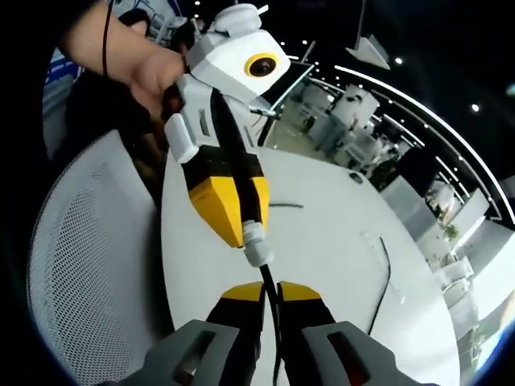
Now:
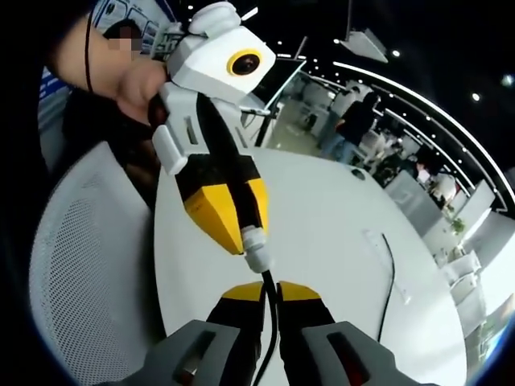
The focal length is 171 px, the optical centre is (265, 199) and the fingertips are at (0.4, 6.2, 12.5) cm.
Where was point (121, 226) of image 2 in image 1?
[126, 220]
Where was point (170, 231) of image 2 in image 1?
[178, 226]
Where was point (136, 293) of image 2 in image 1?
[142, 290]
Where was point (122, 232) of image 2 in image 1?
[129, 226]
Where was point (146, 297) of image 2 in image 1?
[152, 294]
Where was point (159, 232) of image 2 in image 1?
[166, 228]
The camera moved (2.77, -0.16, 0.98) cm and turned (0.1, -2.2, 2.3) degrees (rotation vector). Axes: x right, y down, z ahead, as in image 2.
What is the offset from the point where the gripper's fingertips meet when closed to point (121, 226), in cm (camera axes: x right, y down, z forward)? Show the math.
Match in image 1: (126, 220)
Lens distortion: too large to triangulate
Depth by eye ≈ 21.3 cm
Right of the camera ≈ -24.9 cm
Down from the camera ≈ 4.6 cm
From the fingertips = (right, down, depth) - fingertips = (-24.9, 4.6, 21.3) - (0.4, 6.2, 12.5) = (-25.3, -1.6, 8.8) cm
Between the fingers? no
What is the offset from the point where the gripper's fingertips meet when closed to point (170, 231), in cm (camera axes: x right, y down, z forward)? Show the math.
Match in image 1: (178, 226)
Lens distortion: too large to triangulate
Depth by eye ≈ 28.2 cm
Right of the camera ≈ -17.7 cm
Down from the camera ≈ 6.0 cm
From the fingertips = (right, down, depth) - fingertips = (-17.7, 6.0, 28.2) - (0.4, 6.2, 12.5) = (-18.1, -0.2, 15.7) cm
Between the fingers? no
